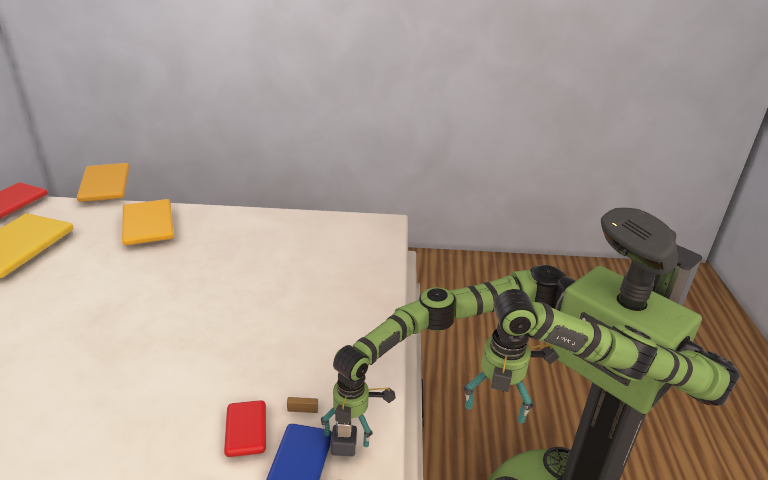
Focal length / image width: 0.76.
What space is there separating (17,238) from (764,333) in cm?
342.5

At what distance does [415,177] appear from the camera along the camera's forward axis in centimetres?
336.3

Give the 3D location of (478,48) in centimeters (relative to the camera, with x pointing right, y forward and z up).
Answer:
(47.5, 296.2, 96.2)

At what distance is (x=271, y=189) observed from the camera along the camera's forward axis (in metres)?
3.443

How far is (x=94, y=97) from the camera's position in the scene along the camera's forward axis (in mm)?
3184

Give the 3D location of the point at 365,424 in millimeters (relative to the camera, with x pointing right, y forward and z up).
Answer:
(-43, 1376, -430)

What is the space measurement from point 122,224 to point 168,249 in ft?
0.749

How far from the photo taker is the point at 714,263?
3.536m

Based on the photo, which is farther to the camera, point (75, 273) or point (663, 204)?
point (663, 204)

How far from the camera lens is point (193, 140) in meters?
3.296

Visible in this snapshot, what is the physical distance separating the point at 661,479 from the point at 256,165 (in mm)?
2500

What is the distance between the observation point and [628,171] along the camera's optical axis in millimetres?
3289

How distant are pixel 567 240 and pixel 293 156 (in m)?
1.697

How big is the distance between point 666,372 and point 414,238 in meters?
2.482

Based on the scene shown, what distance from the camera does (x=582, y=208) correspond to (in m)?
3.427

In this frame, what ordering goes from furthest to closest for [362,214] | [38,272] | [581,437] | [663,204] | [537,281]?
1. [663,204]
2. [362,214]
3. [38,272]
4. [581,437]
5. [537,281]

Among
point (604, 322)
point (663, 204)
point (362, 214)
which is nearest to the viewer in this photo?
point (604, 322)

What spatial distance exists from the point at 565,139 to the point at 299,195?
1529 millimetres

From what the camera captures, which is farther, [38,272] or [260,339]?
[38,272]

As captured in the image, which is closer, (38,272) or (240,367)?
(240,367)

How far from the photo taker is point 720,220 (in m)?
3.432

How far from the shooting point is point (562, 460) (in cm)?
207.4

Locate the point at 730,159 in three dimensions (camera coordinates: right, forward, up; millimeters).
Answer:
(1895, 3226, 440)
